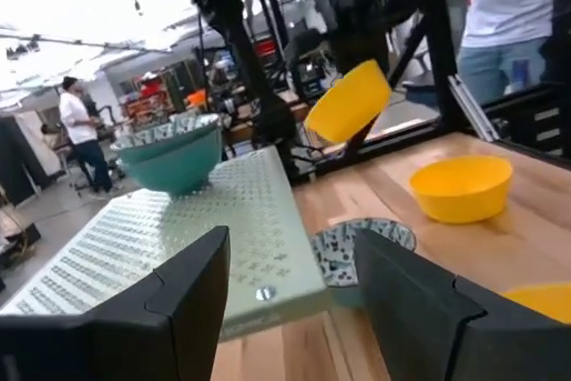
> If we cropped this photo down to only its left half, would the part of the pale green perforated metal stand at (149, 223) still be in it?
yes
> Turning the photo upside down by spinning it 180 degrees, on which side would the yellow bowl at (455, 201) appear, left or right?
left
